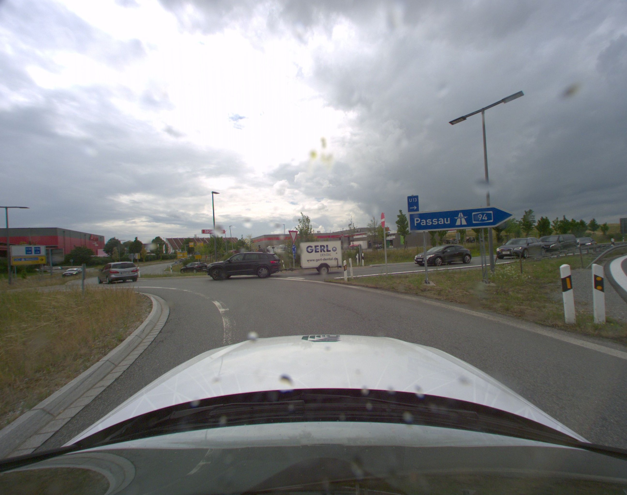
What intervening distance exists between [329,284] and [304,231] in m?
23.2

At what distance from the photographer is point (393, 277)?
435 inches

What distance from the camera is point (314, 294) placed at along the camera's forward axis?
8086 mm

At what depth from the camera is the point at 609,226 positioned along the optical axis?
72175 millimetres

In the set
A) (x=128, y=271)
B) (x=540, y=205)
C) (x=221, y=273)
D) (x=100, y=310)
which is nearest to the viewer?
(x=100, y=310)

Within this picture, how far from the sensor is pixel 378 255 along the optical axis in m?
31.6

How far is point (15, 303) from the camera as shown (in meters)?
6.41

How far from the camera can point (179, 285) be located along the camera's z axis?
12.9 metres

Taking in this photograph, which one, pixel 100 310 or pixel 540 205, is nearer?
pixel 100 310

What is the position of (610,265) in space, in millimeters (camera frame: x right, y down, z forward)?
(13558, 879, 10879)

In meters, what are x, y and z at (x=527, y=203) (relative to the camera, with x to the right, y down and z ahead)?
(6.98, -1.40, 7.83)

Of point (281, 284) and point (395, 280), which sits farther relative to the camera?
point (281, 284)

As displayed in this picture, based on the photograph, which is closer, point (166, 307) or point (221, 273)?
point (166, 307)

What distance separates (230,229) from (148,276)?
105ft

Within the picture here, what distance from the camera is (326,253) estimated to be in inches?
593

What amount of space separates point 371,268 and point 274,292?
9794 millimetres

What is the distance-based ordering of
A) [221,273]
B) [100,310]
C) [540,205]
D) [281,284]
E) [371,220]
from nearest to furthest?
1. [100,310]
2. [540,205]
3. [281,284]
4. [221,273]
5. [371,220]

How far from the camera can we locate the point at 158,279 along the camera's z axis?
1970cm

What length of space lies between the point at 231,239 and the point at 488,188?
50.5 m

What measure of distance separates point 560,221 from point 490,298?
90.6 m

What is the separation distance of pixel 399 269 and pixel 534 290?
25.0 ft

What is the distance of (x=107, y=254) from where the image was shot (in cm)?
7940

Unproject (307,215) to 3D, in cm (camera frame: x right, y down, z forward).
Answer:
(-141, -421, 3306)
